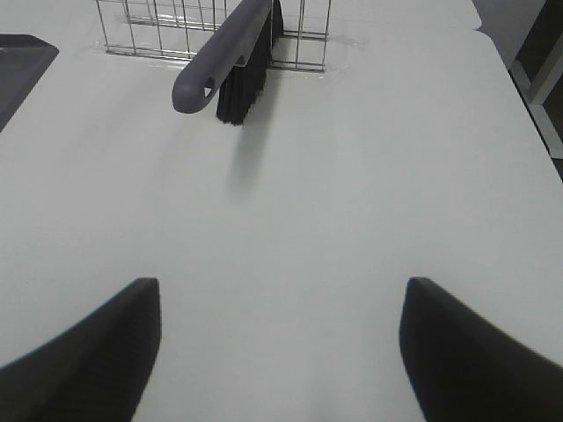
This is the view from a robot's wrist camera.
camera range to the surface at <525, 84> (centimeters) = 173.2
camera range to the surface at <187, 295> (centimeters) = 37.0
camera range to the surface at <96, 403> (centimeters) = 8.1
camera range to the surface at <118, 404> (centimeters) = 9.2
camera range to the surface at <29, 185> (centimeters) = 43.6
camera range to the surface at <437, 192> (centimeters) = 46.0
